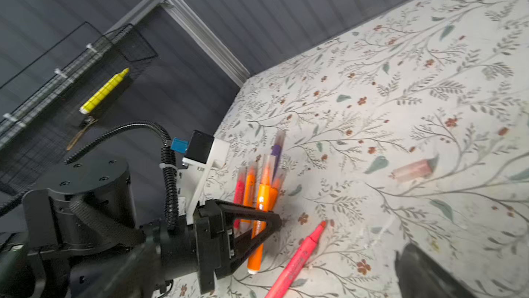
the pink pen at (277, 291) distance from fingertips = 23.8 cm
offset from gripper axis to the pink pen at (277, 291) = 0.5 cm to the left, then 21.0 cm down
